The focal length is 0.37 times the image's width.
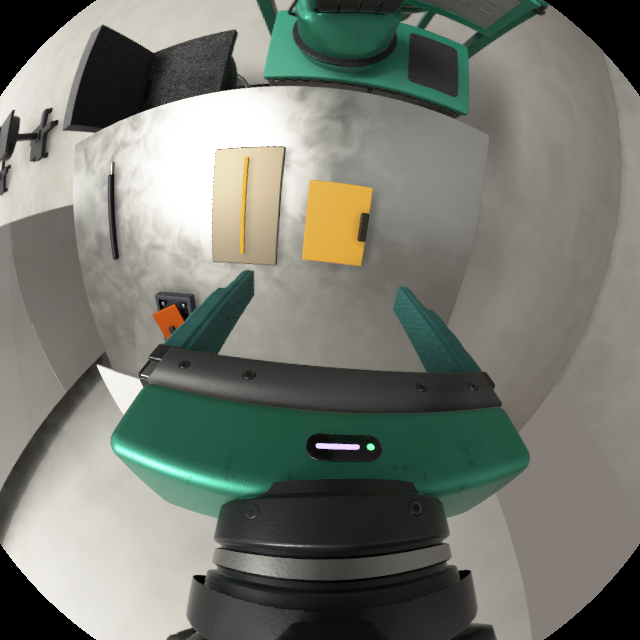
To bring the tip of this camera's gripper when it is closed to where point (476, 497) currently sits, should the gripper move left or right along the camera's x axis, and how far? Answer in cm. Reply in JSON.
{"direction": "right", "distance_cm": 4.6}

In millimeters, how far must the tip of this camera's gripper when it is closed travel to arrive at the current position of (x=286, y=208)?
250

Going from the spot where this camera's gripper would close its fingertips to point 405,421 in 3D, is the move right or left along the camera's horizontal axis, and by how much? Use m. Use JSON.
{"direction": "right", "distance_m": 0.019}

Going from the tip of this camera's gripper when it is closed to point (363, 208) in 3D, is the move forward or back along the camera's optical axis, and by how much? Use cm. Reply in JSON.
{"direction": "forward", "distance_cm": 14.9}

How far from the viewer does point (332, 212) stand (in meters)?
0.360

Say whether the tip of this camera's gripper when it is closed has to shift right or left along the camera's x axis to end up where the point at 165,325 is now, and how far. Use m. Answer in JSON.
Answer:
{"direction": "left", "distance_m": 0.363}

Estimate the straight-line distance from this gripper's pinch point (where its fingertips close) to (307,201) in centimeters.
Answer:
22.5

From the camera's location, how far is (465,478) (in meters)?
0.043

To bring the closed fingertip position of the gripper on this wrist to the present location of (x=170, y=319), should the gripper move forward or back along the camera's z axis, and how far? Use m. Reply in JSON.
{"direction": "forward", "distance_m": 0.250}

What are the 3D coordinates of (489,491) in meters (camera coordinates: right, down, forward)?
(0.056, 0.057, 0.049)

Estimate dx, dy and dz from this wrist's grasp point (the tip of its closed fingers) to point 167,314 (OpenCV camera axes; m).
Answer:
(-0.346, 0.014, 0.244)

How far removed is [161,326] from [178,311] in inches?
2.96

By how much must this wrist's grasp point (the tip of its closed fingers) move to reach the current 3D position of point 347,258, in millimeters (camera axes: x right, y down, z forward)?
(42, -80, 192)

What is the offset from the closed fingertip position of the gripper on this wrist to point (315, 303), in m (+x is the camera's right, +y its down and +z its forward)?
(-0.014, -0.006, 0.260)

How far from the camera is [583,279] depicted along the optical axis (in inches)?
44.41

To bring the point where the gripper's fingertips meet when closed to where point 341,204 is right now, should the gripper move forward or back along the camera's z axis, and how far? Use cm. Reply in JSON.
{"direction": "forward", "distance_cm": 14.7}

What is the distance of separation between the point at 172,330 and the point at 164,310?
49 millimetres

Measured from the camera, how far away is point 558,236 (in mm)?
1006

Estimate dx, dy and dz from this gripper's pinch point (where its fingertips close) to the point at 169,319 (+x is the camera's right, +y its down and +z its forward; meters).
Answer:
(-0.345, 0.026, 0.250)

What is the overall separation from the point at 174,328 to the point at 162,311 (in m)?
0.048
